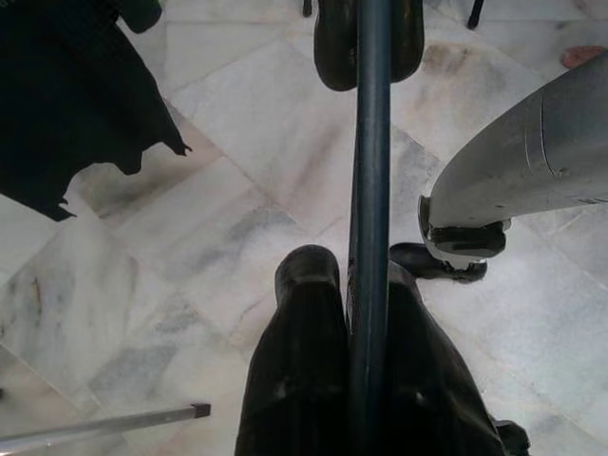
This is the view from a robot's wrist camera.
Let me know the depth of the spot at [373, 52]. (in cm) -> approx. 6.3 cm
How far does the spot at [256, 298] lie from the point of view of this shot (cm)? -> approx. 80.4 cm
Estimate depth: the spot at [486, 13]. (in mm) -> approx. 983 mm
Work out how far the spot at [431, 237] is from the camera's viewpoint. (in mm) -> approx. 455 mm
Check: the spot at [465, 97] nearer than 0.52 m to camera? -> no
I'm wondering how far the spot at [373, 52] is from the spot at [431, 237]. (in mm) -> approx. 417 mm
